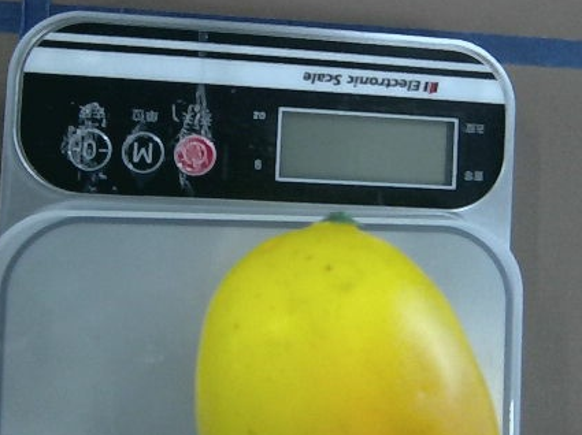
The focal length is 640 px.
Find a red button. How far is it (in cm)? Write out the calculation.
Pixel: (196, 155)
Edge pixels: (174, 155), (215, 155)
Apparent size = 215 - 174 = 41 px
Actual size ≈ 1.1 cm
Distance from the camera = focal length · actual size / apparent size = 640 · 1.1 / 41 = 17.2 cm
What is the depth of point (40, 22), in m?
0.175
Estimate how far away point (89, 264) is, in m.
0.163
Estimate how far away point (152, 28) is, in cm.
17.8
